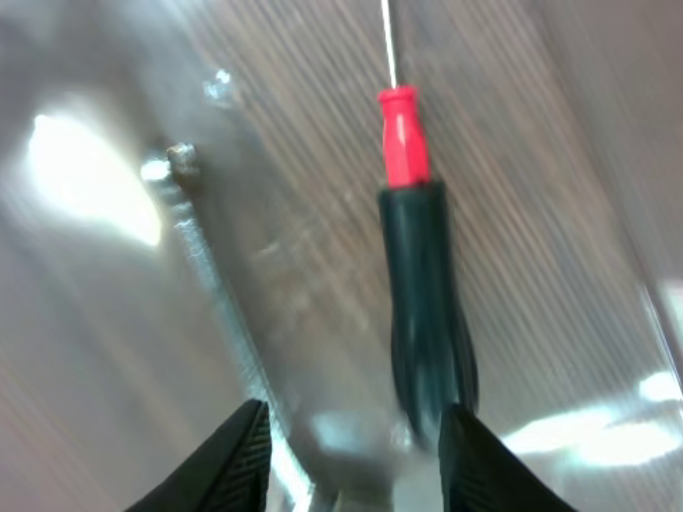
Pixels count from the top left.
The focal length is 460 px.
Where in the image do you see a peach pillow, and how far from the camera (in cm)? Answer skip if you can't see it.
skip
